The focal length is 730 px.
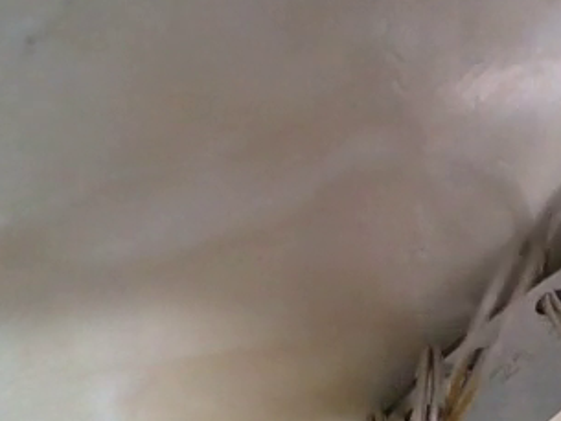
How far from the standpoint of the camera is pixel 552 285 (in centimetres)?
8.5

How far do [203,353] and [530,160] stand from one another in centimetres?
4.2

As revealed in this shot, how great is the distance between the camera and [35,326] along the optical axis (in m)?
0.08

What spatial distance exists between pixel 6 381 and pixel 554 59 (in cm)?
6.5

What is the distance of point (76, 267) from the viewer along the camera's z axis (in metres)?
0.07

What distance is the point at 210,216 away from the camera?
0.07m

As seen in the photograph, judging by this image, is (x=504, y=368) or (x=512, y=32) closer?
(x=512, y=32)

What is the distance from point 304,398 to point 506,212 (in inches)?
1.38

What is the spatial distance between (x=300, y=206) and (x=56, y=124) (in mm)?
23

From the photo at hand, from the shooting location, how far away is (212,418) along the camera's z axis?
0.09m

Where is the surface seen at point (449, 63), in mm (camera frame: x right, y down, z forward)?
(16, -14, 65)

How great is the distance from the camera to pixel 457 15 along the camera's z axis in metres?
0.06

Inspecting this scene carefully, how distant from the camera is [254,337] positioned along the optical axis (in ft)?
0.27

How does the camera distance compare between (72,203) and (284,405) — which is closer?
(72,203)

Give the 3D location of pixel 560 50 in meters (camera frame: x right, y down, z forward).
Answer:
(0.027, -0.015, 0.066)

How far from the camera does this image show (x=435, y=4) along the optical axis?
0.06 m

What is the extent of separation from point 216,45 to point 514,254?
0.04m

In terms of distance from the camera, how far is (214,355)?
0.08 metres

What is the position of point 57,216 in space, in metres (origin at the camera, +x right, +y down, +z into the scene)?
(-0.019, 0.001, 0.069)

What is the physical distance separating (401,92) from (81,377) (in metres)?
0.05

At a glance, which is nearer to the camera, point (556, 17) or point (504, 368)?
point (556, 17)
